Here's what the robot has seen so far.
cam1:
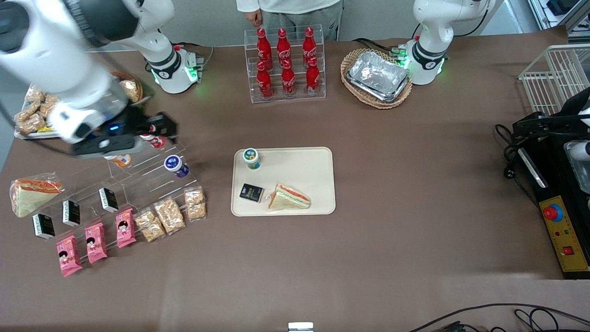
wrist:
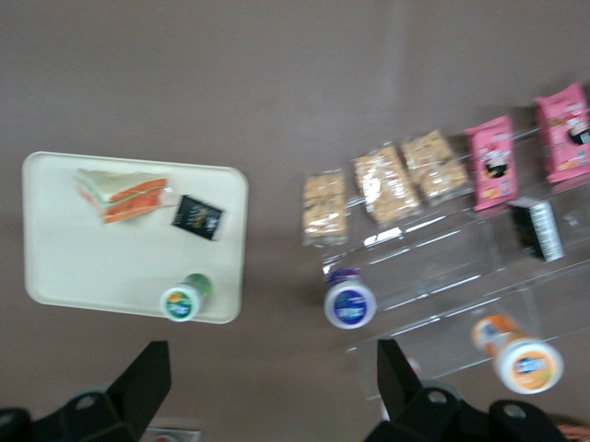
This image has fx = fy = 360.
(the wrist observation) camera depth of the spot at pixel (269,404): 62.9 cm
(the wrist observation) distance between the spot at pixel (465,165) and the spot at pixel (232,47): 40.6 cm
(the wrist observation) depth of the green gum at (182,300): 52.2 cm
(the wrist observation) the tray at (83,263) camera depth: 61.5 cm
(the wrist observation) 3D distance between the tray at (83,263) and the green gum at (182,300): 23.0 cm
